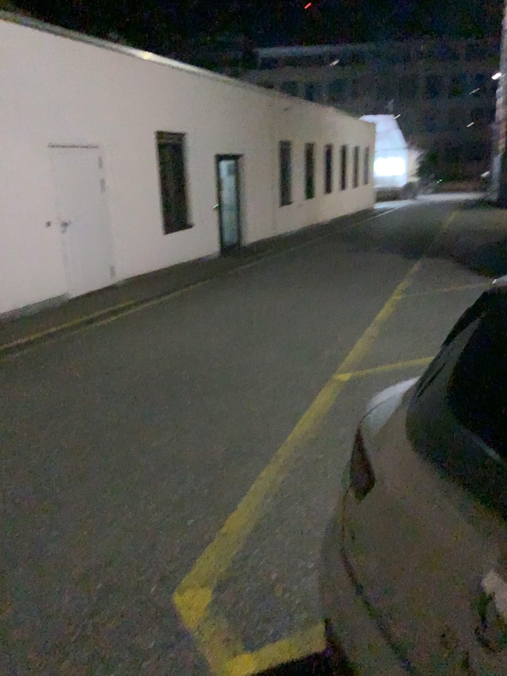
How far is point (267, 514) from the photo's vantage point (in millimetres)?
2738

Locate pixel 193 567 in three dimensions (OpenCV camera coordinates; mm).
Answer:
(-249, 992, 2359)

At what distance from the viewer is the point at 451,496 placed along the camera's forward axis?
100 cm

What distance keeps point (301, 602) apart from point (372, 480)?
1.18 meters

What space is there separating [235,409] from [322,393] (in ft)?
2.34

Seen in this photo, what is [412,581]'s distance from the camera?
99cm

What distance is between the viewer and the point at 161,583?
7.46 feet

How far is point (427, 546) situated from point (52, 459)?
2.85m

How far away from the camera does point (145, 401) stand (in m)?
4.30

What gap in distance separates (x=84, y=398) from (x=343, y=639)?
353 cm

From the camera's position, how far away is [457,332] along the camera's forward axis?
4.33 feet

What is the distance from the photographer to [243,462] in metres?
3.27

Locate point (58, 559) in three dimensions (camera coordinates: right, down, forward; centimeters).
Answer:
(-84, 99, 244)

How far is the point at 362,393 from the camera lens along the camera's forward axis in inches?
167

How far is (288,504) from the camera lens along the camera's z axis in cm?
282

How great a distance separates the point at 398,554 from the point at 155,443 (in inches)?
104

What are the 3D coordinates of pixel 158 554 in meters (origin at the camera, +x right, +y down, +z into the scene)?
(-0.41, 0.97, 2.45)

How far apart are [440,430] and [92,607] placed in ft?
5.46
